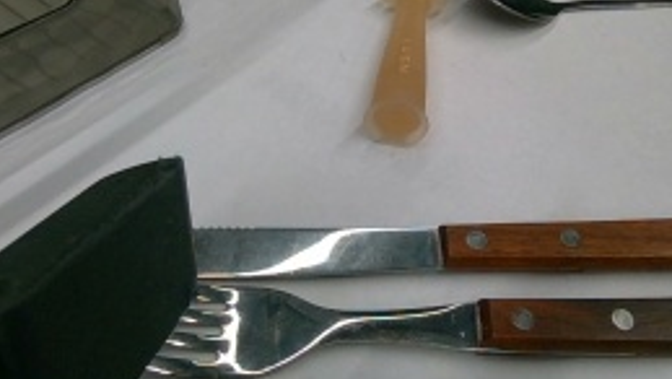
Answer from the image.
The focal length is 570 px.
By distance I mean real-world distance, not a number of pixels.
Question: How far are the spot at 611,61 and the spot at 320,125 from each other?
Answer: Just about 123mm.

Question: What's the as-the-crow-flies distance from the spot at 411,195 to the spot at 434,141?
Answer: About 25mm apart.

Question: Please verify whether the lens is less than 300mm from the spot at 434,141.
Answer: yes

